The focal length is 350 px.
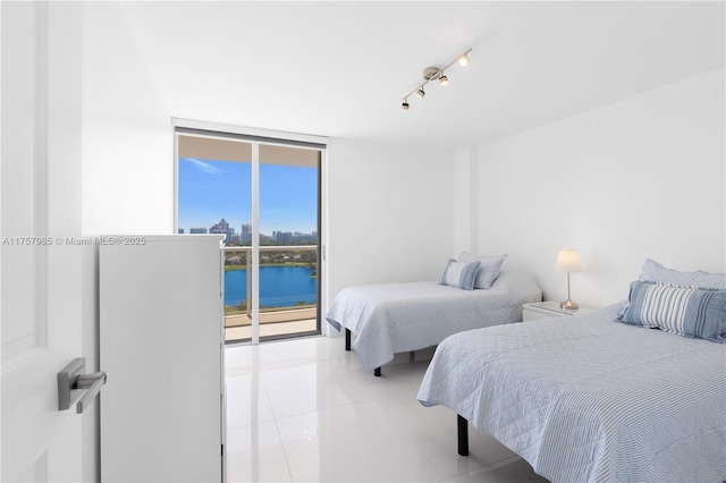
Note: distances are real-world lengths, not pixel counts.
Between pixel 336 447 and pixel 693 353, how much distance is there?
6.85ft

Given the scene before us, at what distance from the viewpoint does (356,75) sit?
2756 mm

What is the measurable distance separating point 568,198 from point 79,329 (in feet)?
13.6

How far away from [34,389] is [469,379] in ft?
6.00

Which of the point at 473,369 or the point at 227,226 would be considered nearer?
the point at 473,369

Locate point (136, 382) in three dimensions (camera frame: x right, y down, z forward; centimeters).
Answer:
(-101, 63, 155)

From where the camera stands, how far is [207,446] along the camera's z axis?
1643 mm

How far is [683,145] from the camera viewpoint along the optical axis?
2842mm

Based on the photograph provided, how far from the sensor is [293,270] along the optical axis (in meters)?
5.08

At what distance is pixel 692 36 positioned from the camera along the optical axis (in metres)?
2.24

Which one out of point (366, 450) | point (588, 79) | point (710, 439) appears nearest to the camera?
point (710, 439)

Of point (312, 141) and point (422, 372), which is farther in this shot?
point (312, 141)

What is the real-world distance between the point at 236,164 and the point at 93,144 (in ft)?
10.9

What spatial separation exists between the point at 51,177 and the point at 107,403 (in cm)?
129

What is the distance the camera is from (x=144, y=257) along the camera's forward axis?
1.58 m

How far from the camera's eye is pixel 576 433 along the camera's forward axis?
4.48 ft

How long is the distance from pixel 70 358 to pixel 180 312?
90 centimetres

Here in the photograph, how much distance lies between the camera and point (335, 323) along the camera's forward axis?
4.12 meters

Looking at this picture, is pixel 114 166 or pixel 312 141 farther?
pixel 312 141

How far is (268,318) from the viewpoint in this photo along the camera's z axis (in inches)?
206

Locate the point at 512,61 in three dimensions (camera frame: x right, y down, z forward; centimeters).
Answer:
(110, -133, 255)

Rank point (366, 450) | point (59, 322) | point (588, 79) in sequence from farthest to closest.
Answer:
point (588, 79) → point (366, 450) → point (59, 322)

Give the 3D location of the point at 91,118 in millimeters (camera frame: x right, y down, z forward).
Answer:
(-1127, -510, 1437)
